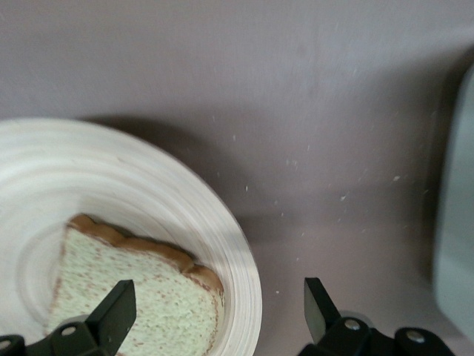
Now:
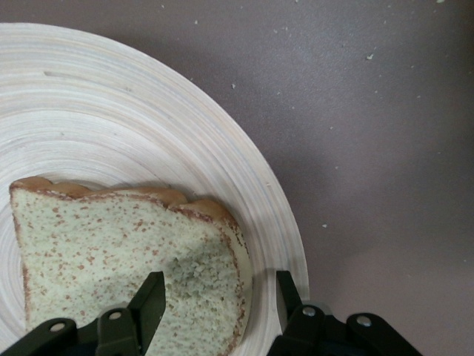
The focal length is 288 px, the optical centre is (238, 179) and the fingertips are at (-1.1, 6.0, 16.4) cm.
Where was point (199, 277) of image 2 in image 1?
[189, 319]
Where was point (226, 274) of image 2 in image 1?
[208, 322]
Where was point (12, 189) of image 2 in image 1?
[67, 227]
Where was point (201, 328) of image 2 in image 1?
[180, 348]
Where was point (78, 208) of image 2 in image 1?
[115, 253]
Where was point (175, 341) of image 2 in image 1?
[160, 352]
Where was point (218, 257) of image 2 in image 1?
[206, 312]
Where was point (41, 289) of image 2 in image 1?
[68, 296]
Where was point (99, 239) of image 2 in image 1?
[124, 277]
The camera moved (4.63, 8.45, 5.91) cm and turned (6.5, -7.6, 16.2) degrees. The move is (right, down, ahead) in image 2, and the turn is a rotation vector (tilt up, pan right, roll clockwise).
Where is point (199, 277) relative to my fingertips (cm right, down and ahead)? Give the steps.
Match in image 1: (189, 319)
Lens distortion: small
With the camera's turn undone = (189, 319) rotated by (-6.5, 7.6, -16.2) degrees = (273, 364)
Shift in y = 364 − 277 = 87 px
Pixels from centre = 364 − 179 = 185 px
Depth = (focal length × move down − pixels from centre × move ahead) / shift = (288 × 8.45 − 185 × 5.91) / 87 = (2433.6 − 1093.35) / 87 = 1340.25 / 87 = 15.4 cm
Right of the camera = (x − centre x) × depth / focal length = (199 − 238) × 15.4 / 288 = -2.1 cm
Down from the camera = (y − centre y) × depth / focal length = (277 − 179) × 15.4 / 288 = 5.2 cm
From the fingertips = (right, down, depth) − fingertips = (-2.1, 5.2, 15.4) − (-1.1, 6.0, 16.4) = (-1.0, -0.8, -1.0) cm
Would closing now pinch that exact spot? yes
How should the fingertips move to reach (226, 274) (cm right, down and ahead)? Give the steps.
Match in image 1: (208, 322)
Lens distortion: small
With the camera's turn undone = (208, 322) rotated by (-6.5, 7.6, -16.2) degrees = (294, 363)
Shift in y = 363 − 274 = 89 px
Pixels from centre = 363 − 179 = 184 px
Depth = (focal length × move down − pixels from centre × move ahead) / shift = (288 × 8.45 − 184 × 5.91) / 89 = (2433.6 − 1087.44) / 89 = 1346.16 / 89 = 15.1 cm
Right of the camera = (x − centre x) × depth / focal length = (226 − 238) × 15.1 / 288 = -0.6 cm
Down from the camera = (y − centre y) × depth / focal length = (274 − 179) × 15.1 / 288 = 5.0 cm
From the fingertips = (right, down, depth) − fingertips = (-0.6, 5.0, 15.1) − (-1.1, 6.0, 16.4) = (0.5, -1.0, -1.3) cm
Would closing now pinch that exact spot? maybe
